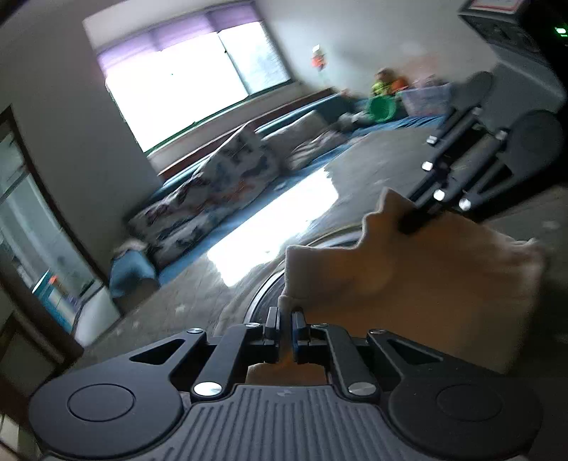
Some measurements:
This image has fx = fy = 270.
**Question:** Any idea how far the table at (170, 312) is from the spot at (171, 83)?
[A] 610.2cm
[B] 267.6cm
[C] 404.1cm
[D] 921.4cm
**Answer:** B

**Question:** how far is it the spot at (459, 125) to the spot at (123, 148)
[A] 697.0cm
[B] 371.6cm
[C] 1307.4cm
[D] 198.1cm
**Answer:** D

**Question:** What distance is the table at (170, 312) from the camera at?
[A] 38.0cm
[B] 58.9cm
**Answer:** A

**Question:** If you stretched a string from the spot at (349, 286) straight to the spot at (489, 188), how long would it be?
[A] 5.3cm
[B] 10.7cm
**Answer:** B

**Question:** Quick one: depth of the spot at (442, 136)?
[A] 37.1cm
[B] 17.0cm
**Answer:** B

**Question:** Determine whether the spot at (98, 327) is positioned farther from the camera than the spot at (123, 148).
[A] No
[B] Yes
**Answer:** B

**Question:** Estimate the camera's range to the spot at (489, 188).
[A] 5.2cm
[B] 2.4cm
[C] 11.4cm
**Answer:** C

**Question:** Is the gap between the camera and the spot at (171, 83) smaller than 300cm?
[A] No
[B] Yes
**Answer:** B

